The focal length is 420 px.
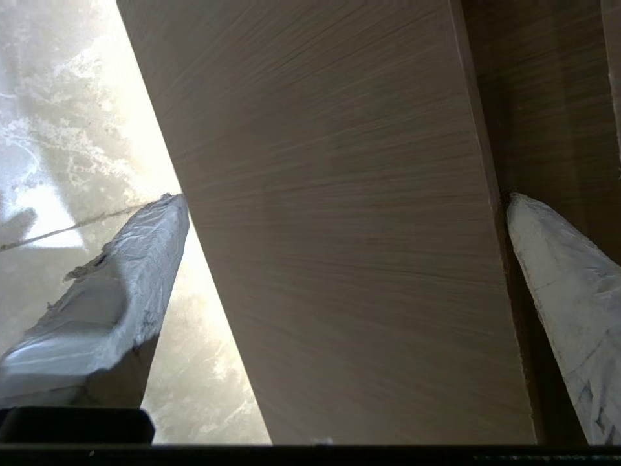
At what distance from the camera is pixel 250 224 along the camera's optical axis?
235 mm

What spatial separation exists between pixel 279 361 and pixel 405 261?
146 mm

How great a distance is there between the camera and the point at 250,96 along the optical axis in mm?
195

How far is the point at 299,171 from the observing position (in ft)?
0.599

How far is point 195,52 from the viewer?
0.226m

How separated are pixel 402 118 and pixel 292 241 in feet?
0.299

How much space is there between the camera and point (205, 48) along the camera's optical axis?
0.215 metres

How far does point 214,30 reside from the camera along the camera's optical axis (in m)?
0.202

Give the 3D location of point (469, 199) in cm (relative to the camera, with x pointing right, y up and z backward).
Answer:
(4.7, 1.0, -12.4)

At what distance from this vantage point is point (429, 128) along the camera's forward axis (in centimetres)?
12.6

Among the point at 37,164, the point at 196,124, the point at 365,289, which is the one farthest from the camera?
the point at 37,164

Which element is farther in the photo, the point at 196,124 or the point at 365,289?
the point at 196,124

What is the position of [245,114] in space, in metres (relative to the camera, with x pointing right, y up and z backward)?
(-0.031, 0.057, -0.203)

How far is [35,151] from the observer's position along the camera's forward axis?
43.6 cm

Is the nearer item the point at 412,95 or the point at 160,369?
the point at 412,95

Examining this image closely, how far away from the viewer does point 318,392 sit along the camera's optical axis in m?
0.236

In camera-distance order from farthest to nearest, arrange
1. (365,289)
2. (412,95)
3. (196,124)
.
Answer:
1. (196,124)
2. (365,289)
3. (412,95)

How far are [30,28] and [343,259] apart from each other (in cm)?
45.2

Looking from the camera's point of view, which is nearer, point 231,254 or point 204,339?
point 231,254

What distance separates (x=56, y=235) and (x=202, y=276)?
166 millimetres

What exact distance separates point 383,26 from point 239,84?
0.298ft

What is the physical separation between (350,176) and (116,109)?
0.413m

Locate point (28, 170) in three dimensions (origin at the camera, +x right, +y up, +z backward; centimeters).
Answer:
(-28.9, 6.4, -43.3)
